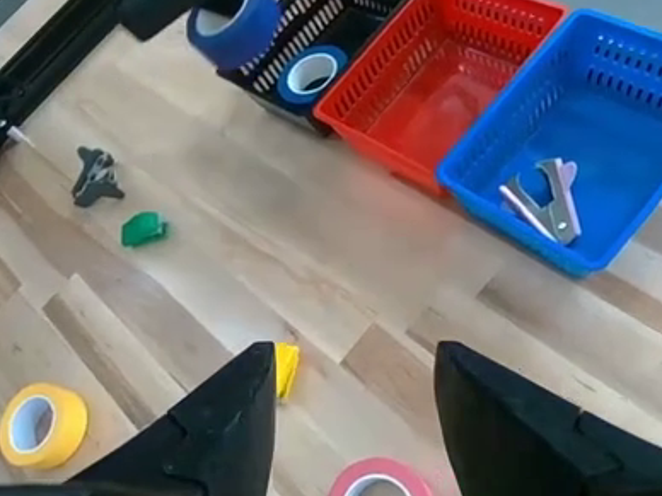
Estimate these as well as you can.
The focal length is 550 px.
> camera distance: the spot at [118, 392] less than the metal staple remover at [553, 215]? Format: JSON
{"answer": false}
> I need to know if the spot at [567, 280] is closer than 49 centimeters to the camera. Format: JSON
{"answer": true}
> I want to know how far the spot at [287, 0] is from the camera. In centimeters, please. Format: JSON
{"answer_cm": 47.7}
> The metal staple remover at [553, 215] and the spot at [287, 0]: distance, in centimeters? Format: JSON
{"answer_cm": 28.6}
